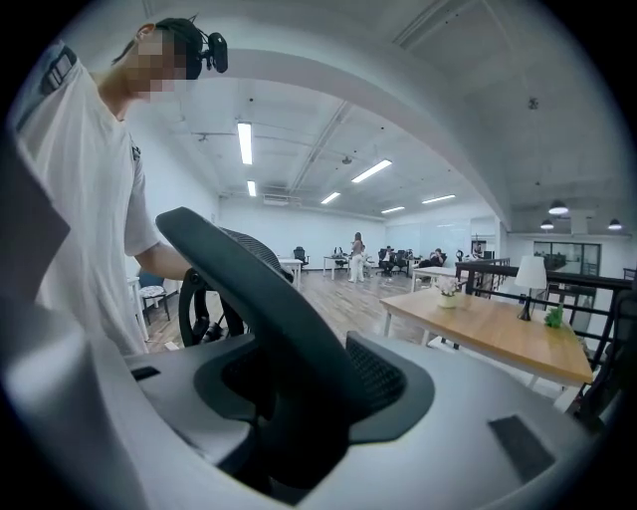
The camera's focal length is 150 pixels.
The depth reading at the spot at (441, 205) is fourteen feet.
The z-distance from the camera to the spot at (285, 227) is nineteen feet.
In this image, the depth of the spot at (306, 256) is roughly twenty feet.
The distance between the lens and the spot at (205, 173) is eleven feet.
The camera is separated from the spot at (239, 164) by eleven feet.
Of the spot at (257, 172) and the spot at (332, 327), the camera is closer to the spot at (332, 327).
